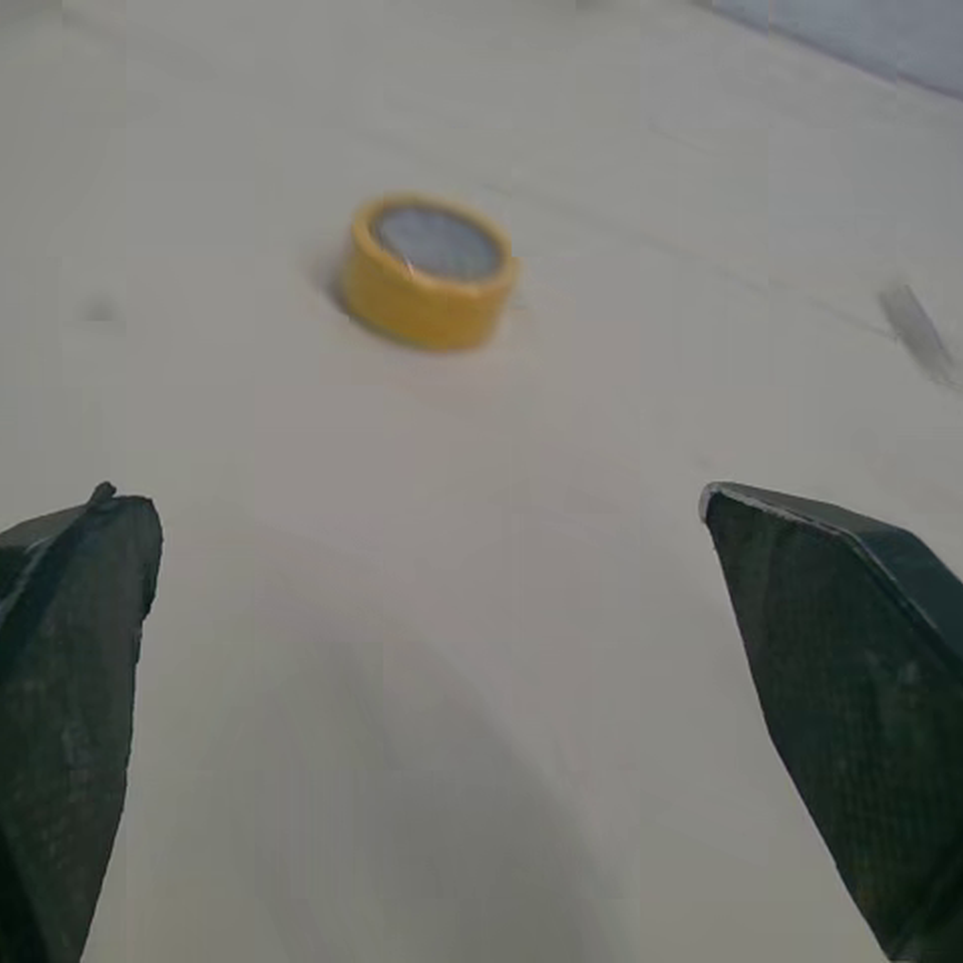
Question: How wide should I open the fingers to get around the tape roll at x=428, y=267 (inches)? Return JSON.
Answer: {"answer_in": 1.7}

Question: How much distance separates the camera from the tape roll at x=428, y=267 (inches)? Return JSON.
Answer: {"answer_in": 8.1}

